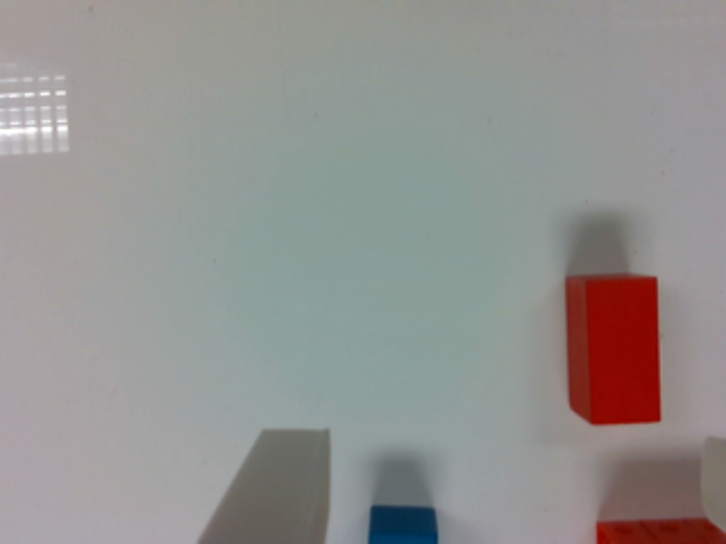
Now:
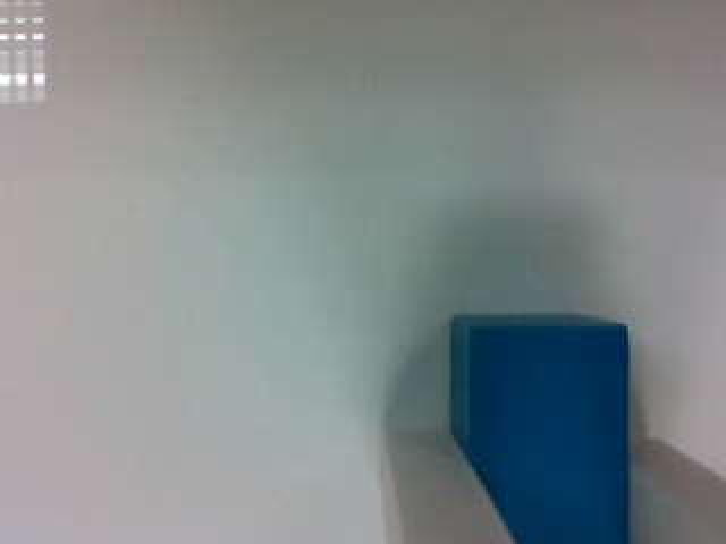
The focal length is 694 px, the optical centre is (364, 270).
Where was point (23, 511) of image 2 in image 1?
out of view
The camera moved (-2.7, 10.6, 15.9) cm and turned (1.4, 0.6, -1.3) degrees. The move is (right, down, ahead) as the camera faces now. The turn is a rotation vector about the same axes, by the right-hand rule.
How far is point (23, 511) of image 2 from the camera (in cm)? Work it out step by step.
Same point in image 1: out of view, so can't triangulate
Depth by eye ~ 42.0 cm
